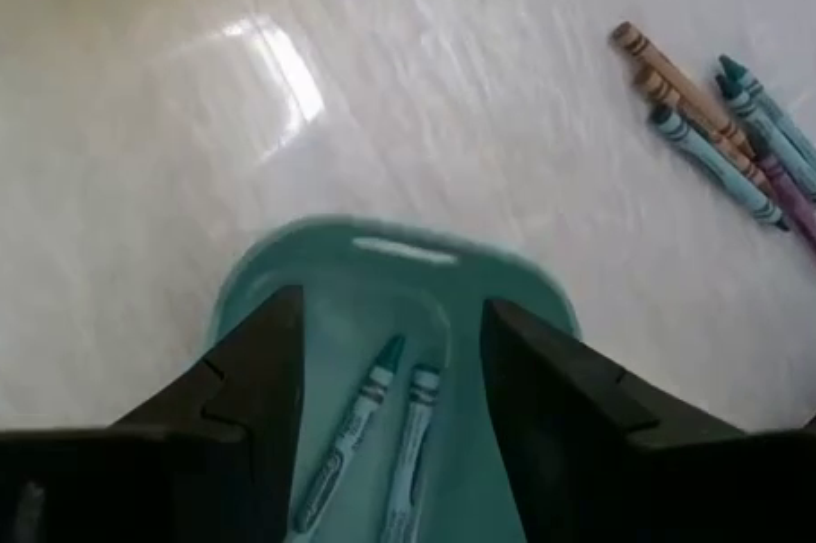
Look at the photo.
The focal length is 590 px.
[request] Tapping the brown crayon at [628, 34] on its right edge sends it which way, away from the centre or toward the centre of the image?
[reply] Toward the centre.
[request] Would turning the camera to the right make the brown crayon at [628, 34] drift toward the edge of the frame?
[reply] No.
[request] Say the teal crayon at [739, 76] is blown leftward. Does it drift toward the edge or the middle of the image?
[reply] The middle.
